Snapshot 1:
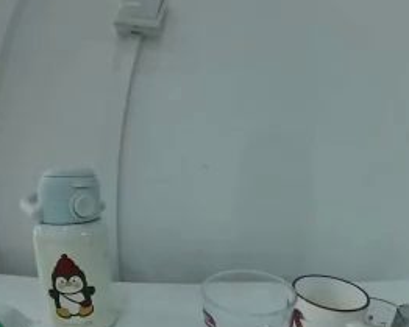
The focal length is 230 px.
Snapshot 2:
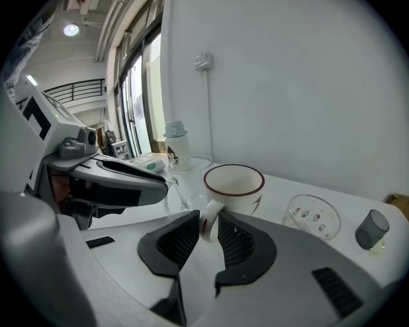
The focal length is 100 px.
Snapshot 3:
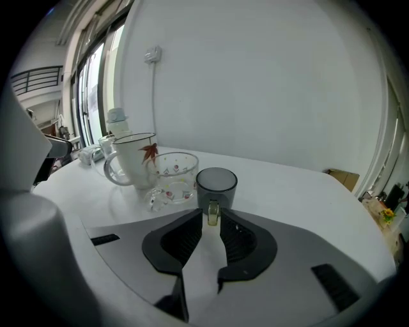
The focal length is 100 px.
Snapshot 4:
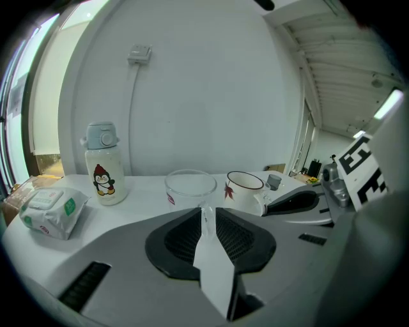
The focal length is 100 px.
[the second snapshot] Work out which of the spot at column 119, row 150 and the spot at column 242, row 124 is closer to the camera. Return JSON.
{"value": "spot at column 242, row 124"}
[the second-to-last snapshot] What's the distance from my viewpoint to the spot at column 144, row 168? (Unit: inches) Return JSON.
{"value_in": 5.6}
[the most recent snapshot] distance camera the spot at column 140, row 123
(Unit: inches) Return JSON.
{"value_in": 13.4}
